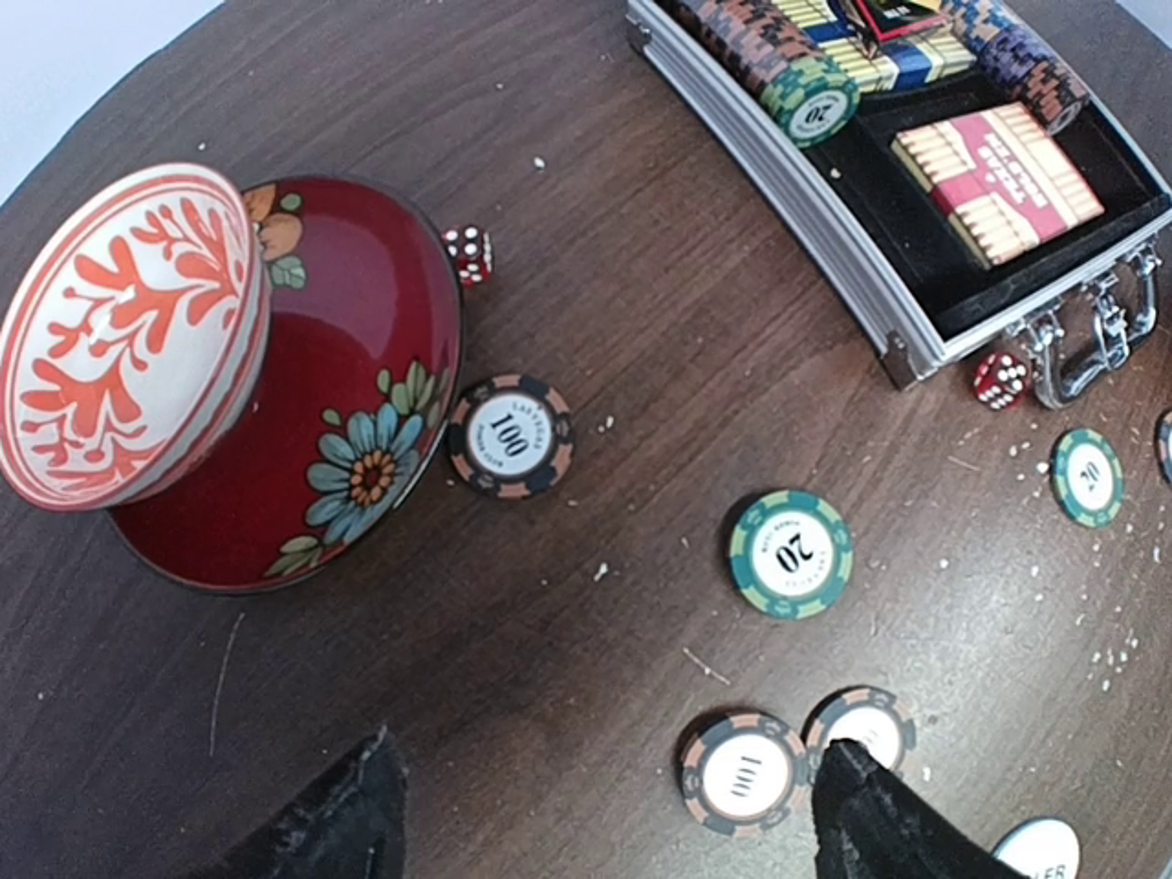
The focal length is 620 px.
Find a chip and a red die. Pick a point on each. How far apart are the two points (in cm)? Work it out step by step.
Chip: pixel (510, 434), depth ~ 19.2 cm
Red die: pixel (1002, 376), depth ~ 18.8 cm
Gap across the image ~ 17.4 cm
Depth gap = 19.2 - 18.8 = 0.4 cm
Total distance = sqrt(gap across the image**2 + depth gap**2) = sqrt(17.4**2 + 0.4**2) = 17.4 cm
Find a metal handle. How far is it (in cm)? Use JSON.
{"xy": [1059, 379], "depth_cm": 18.5}
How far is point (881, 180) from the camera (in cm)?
21.2
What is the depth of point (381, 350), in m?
0.20
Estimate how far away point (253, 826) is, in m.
0.16
